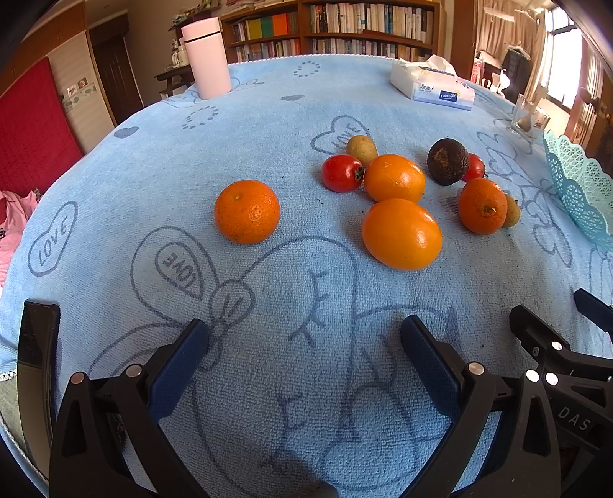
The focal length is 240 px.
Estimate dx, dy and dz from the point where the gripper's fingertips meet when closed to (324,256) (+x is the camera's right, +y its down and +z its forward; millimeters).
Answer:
(12, -32, 1)

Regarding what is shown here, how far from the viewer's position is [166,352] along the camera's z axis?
7.5 centimetres

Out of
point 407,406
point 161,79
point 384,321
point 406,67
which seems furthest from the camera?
point 161,79

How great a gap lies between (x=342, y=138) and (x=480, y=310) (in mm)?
185

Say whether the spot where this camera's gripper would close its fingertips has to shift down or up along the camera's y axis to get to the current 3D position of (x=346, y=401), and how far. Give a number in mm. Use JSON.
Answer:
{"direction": "down", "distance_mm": 29}

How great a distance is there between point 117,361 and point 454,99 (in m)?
0.490

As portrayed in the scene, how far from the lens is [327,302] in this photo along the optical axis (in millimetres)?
116

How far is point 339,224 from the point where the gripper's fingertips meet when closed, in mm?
58

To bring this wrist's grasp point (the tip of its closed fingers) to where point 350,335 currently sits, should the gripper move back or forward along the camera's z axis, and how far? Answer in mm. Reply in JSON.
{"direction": "back", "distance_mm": 26}

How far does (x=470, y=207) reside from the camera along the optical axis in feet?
0.404

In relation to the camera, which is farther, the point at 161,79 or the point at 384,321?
the point at 161,79

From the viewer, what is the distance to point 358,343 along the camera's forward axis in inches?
4.00

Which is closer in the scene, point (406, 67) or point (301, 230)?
point (301, 230)

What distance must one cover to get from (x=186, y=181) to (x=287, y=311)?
5.73 inches

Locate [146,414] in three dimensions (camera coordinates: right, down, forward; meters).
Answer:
(-0.044, 0.046, 0.043)

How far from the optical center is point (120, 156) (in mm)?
184

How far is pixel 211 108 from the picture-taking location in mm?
258

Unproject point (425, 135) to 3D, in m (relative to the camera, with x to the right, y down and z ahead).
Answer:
(0.131, -0.127, 0.209)

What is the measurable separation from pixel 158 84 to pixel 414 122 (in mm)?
4209

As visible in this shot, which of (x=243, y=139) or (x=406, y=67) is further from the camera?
(x=406, y=67)

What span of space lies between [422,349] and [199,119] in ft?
1.045

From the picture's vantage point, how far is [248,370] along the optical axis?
9.6cm

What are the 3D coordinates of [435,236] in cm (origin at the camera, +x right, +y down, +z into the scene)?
(6.6, -0.8, 10.5)

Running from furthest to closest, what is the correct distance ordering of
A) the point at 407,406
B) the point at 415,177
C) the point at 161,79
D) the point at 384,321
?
1. the point at 161,79
2. the point at 415,177
3. the point at 384,321
4. the point at 407,406

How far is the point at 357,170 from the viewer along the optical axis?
14.6cm

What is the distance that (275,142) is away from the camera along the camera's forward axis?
20.5 cm

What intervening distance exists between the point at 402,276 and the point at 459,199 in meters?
0.073
